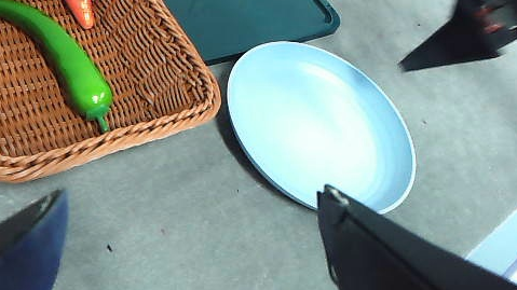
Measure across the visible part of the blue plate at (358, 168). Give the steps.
True size ≈ 20.0 cm
Opposite edges: (244, 55), (396, 207)
Size in pixels = √((396 − 244)² + (207 − 55)²) = 215 px
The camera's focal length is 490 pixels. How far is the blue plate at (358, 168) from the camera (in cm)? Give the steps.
Depth = focal length × true size / size in pixels = 490 × 20.0 / 215 = 45.6 cm
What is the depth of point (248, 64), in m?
0.495
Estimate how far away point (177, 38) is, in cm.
41.0
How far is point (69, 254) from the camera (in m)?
0.339
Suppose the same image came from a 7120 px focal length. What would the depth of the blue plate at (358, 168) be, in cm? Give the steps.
Depth = focal length × true size / size in pixels = 7120 × 20.0 / 215 = 662.3 cm
